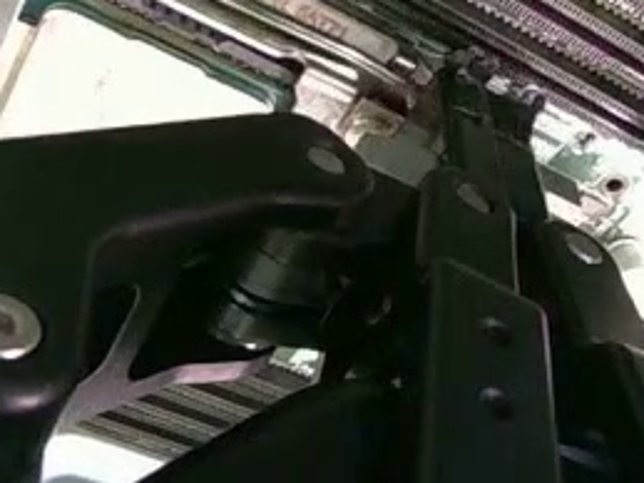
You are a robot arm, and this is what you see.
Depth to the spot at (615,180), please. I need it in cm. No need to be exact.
17
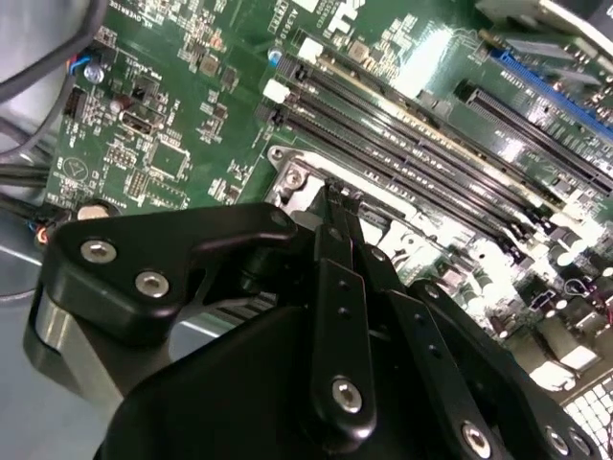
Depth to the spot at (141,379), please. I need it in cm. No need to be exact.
7
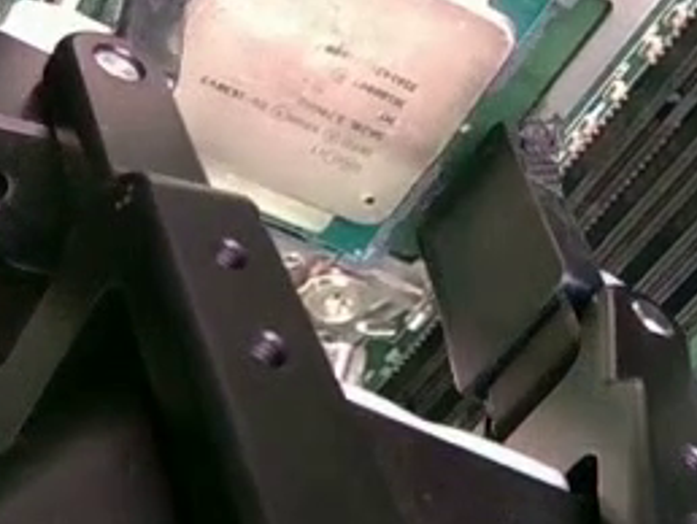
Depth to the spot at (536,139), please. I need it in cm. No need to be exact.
15
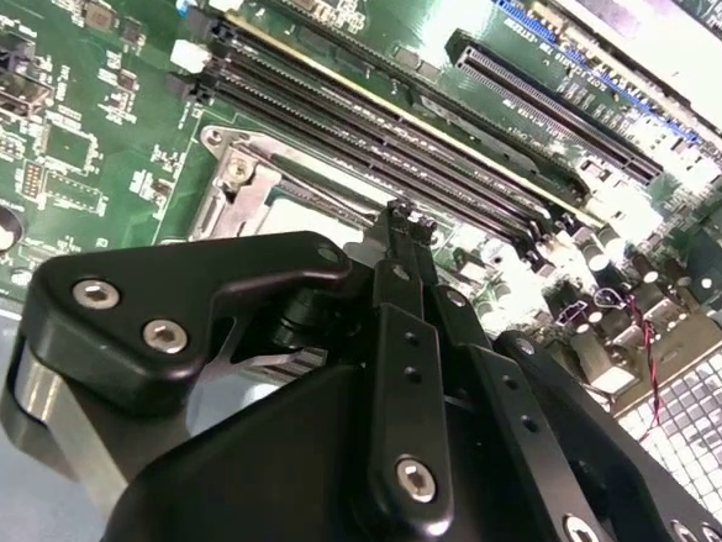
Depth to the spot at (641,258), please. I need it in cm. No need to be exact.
21
